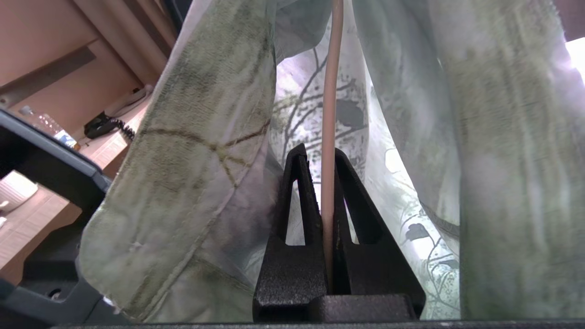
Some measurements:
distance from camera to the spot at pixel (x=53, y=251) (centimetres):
17.2
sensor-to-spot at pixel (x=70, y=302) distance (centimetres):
15.7
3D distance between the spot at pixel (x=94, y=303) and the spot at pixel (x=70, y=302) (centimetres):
1.3
